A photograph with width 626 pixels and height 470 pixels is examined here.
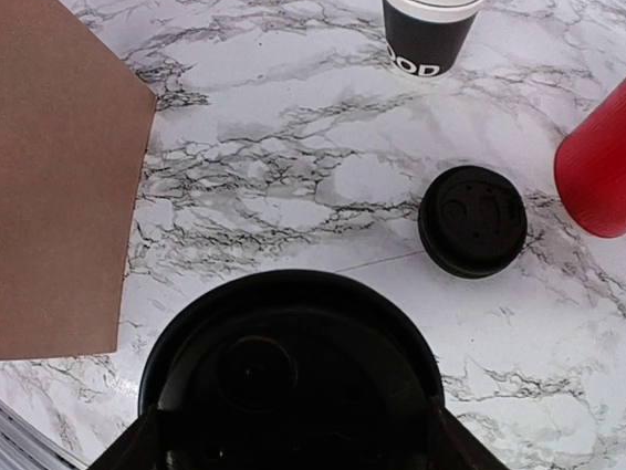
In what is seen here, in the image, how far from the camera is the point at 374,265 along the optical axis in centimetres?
29.6

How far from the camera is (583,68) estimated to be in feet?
1.022

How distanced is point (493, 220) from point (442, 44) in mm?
141

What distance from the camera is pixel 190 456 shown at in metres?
0.081

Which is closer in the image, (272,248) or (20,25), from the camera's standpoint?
(20,25)

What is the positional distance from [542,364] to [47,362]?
0.463 m

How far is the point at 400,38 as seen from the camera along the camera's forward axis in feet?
0.892

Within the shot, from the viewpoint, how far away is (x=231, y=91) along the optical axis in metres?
0.346

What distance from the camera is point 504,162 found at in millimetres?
301

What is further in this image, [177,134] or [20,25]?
[177,134]

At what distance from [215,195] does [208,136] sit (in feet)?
0.196

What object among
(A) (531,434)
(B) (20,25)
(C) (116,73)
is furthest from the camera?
(C) (116,73)

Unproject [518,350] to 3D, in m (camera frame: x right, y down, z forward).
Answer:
(0.166, 0.091, 0.268)

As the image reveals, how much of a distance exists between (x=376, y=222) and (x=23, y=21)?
29.8 centimetres

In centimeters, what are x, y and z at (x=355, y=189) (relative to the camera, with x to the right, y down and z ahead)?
(3.5, -3.7, 31.1)

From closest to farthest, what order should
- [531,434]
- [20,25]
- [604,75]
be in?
[20,25], [531,434], [604,75]

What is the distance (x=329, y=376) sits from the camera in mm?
88

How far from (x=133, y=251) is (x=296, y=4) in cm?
30.6

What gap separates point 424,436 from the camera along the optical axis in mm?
85

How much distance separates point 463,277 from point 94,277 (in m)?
0.298

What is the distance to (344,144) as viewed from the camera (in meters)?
0.320

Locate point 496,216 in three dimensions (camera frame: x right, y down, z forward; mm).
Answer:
(139, -14, 267)

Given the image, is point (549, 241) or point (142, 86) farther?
point (142, 86)
